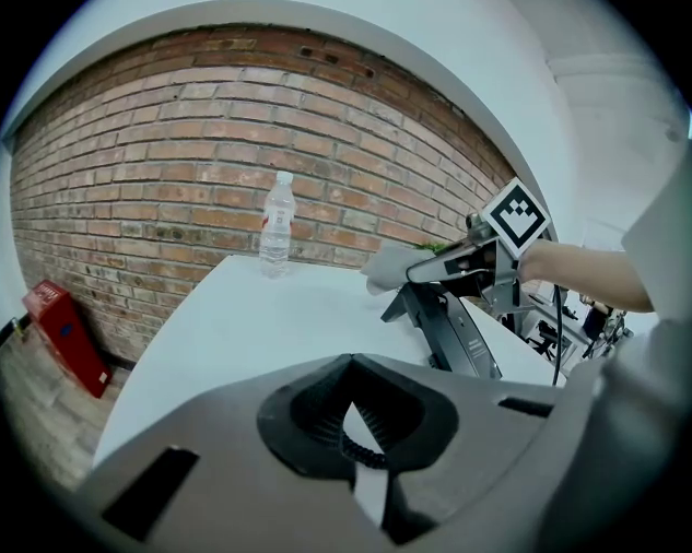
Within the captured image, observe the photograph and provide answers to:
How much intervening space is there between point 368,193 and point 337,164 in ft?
0.42

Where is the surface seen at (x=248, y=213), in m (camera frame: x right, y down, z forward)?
(-0.264, -0.170, 0.395)

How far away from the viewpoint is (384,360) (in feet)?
0.32

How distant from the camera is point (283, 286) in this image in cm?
34.4

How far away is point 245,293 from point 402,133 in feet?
2.03

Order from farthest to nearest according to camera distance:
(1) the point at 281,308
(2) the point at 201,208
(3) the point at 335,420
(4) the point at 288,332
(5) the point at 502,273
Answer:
1. (2) the point at 201,208
2. (1) the point at 281,308
3. (4) the point at 288,332
4. (5) the point at 502,273
5. (3) the point at 335,420

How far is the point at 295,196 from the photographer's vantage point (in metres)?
0.41

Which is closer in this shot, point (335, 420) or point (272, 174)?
point (335, 420)

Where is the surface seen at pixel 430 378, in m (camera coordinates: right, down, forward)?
(0.041, 0.051, 0.069)

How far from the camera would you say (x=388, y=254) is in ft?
0.82

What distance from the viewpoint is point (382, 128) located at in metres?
0.39

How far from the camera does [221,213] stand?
1.220ft

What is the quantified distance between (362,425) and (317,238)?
44.7 cm

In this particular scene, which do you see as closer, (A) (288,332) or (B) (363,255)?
(A) (288,332)

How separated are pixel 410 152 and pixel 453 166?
20.8cm

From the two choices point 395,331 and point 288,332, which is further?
point 395,331

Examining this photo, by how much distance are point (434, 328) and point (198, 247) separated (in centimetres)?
59.9

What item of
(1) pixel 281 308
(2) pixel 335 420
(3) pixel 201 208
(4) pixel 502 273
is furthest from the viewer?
(3) pixel 201 208

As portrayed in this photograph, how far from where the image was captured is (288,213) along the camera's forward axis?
31.1 centimetres

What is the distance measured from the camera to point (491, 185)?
577 mm

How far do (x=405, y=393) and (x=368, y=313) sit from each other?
0.27 metres

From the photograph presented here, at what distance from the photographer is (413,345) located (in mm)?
263

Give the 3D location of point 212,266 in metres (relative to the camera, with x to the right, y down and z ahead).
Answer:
(-0.399, -0.030, 0.418)
